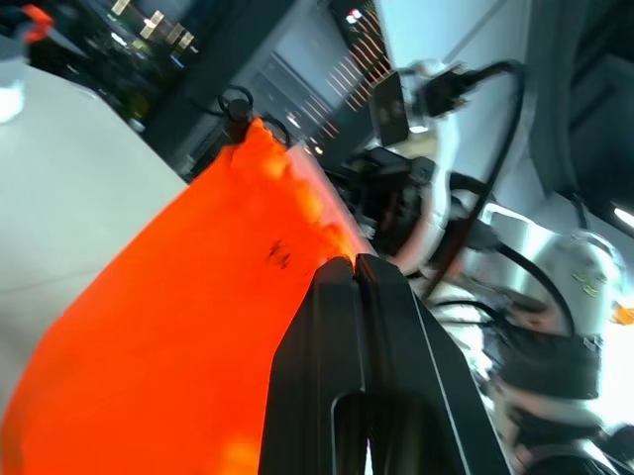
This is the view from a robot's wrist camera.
Say which is more distant from the camera: point x=537, y=272 or point x=352, y=271. -> Point x=537, y=272.
In the actual world, point x=586, y=279 is how far from point x=352, y=271? -> 204 millimeters.
Camera distance of point x=586, y=279? -> 224 millimeters.
Estimate the distance between the camera and point x=581, y=383. -> 236 millimeters.
